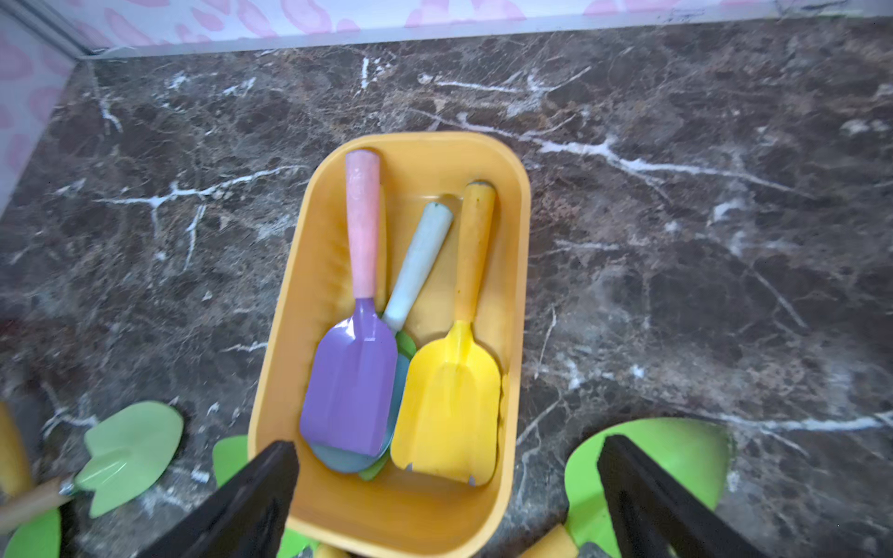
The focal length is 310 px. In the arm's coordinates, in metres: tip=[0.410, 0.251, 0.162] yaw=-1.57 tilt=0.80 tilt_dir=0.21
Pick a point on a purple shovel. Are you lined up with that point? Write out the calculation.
Purple shovel: pixel (355, 363)
Where the gripper would land if lowered straight down: (482, 420)
Gap right in the picture ≈ -0.092 m
Gap up in the picture ≈ 0.034 m
Picture right, in the arm's axes = (cos(yaw), sin(yaw)) = (cos(-1.57), sin(-1.57)) = (0.001, -1.000)
Picture up, in the arm's axes = (-sin(yaw), cos(yaw)) = (1.000, 0.001)
Move = gap right × picture right + gap up × picture up = -0.092 × (0.001, -1.000) + 0.034 × (1.000, 0.001) = (0.034, 0.092) m
Goal = tip + move = (0.410, 0.251) + (0.034, 0.092) = (0.444, 0.343) m
Distance to move = √(0.034² + 0.092²) = 0.098 m
Lined up (within 0.02 m)? 0.098 ≥ 0.02, so no
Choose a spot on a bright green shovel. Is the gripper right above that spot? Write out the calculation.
Bright green shovel: pixel (689, 446)
Where the gripper would land if lowered straight down: (482, 420)
Gap right in the picture ≈ 0.128 m
Gap up in the picture ≈ -0.011 m
Picture right, in the arm's axes = (cos(yaw), sin(yaw)) = (cos(-1.57), sin(-1.57)) = (0.001, -1.000)
Picture up, in the arm's axes = (-sin(yaw), cos(yaw)) = (1.000, 0.001)
Move = gap right × picture right + gap up × picture up = 0.128 × (0.001, -1.000) + (-0.011) × (1.000, 0.001) = (-0.011, -0.128) m
Goal = tip + move = (0.410, 0.251) + (-0.011, -0.128) = (0.399, 0.123) m
Distance to move = √((-0.011)² + (-0.128)²) = 0.128 m
Lined up (within 0.02 m)? 0.128 ≥ 0.02, so no
